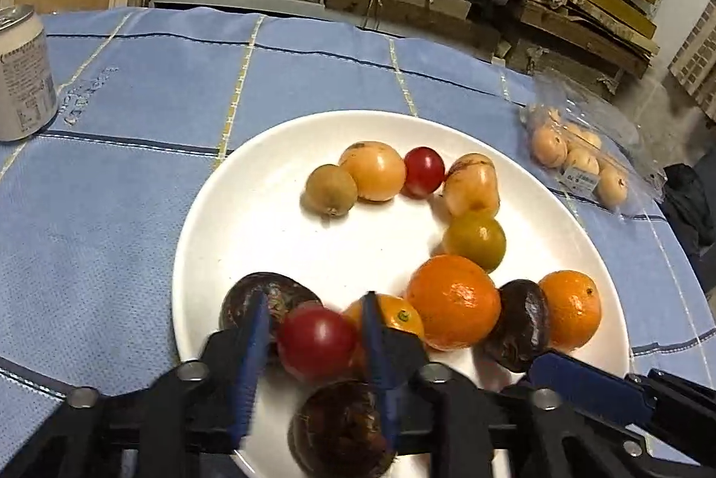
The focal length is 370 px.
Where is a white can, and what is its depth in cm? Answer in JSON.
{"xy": [9, 67], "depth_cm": 16.9}
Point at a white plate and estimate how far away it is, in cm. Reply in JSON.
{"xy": [245, 225], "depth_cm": 18.2}
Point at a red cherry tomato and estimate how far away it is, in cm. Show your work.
Position in the image: (426, 168)
Edge pixels: (424, 146), (424, 196)
Span in pixels = 196 - 146 = 50 px
Physical span ~ 3.2 cm
Depth = focal length * physical span / span in pixels = 370 * 3.2 / 50 = 23.7 cm
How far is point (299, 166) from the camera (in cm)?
21.9
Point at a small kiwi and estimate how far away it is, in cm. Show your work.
Position in the image: (332, 190)
Edge pixels: (306, 184), (357, 197)
Span in pixels = sqrt((357 - 306)**2 + (197 - 184)**2) = 53 px
Physical span ~ 2.9 cm
Depth = focal length * physical span / span in pixels = 370 * 2.9 / 53 = 20.2 cm
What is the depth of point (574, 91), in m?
0.313
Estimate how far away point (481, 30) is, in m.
1.096
